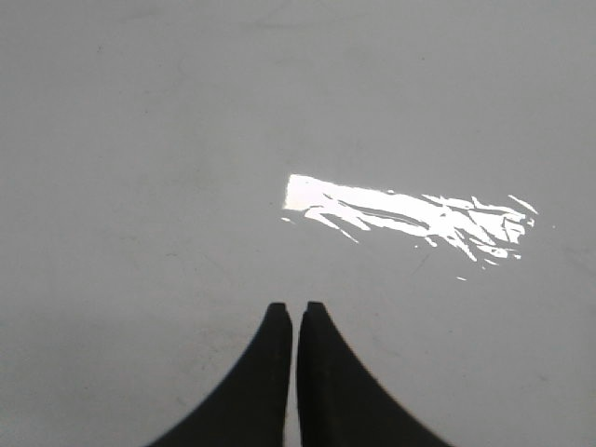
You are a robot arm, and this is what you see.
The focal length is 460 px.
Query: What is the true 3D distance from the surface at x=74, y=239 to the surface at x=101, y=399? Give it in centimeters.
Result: 7.6 centimeters.
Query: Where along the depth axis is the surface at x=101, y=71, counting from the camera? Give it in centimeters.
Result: 26.4 centimeters.
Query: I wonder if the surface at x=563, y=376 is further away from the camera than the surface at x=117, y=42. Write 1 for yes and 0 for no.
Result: 0
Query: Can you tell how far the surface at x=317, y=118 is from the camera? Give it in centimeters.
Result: 27.6 centimeters.
